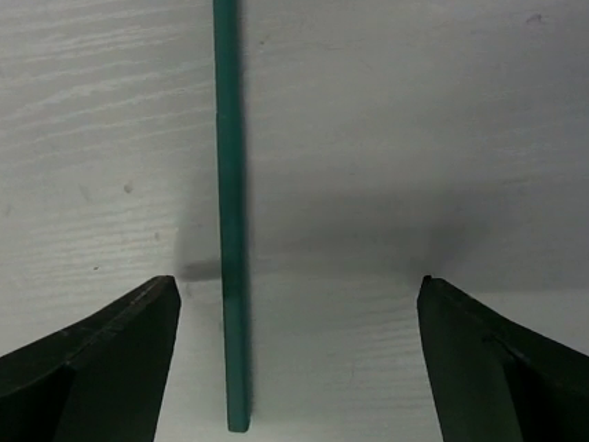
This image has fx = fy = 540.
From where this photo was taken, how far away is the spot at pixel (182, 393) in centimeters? 17.3cm
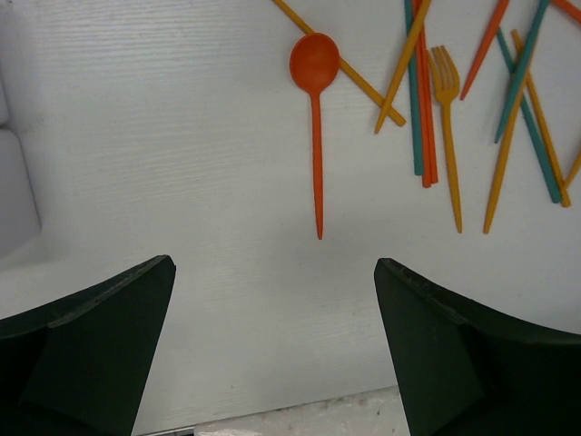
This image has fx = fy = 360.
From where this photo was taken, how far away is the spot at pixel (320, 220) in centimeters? 33.3cm
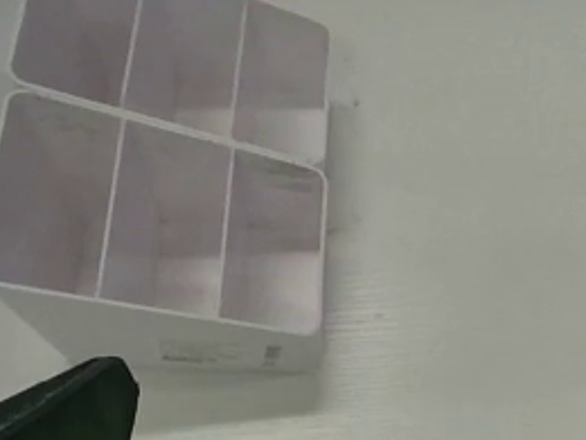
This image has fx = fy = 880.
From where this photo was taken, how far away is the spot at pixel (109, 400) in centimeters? 14.4cm
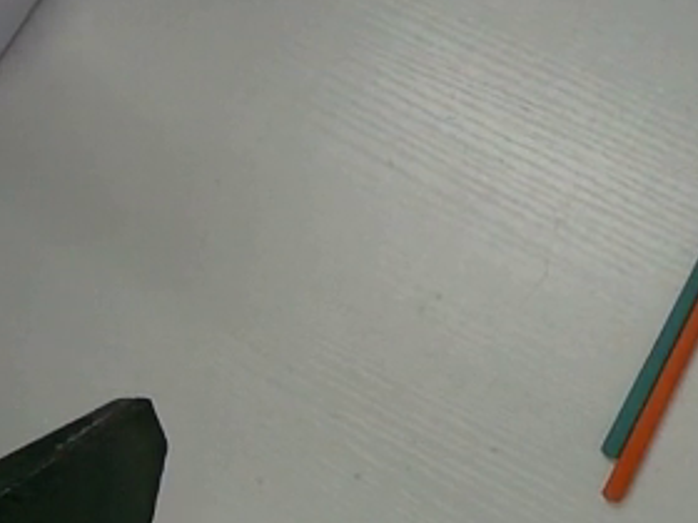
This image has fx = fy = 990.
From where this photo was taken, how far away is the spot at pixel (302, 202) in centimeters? 40.2cm
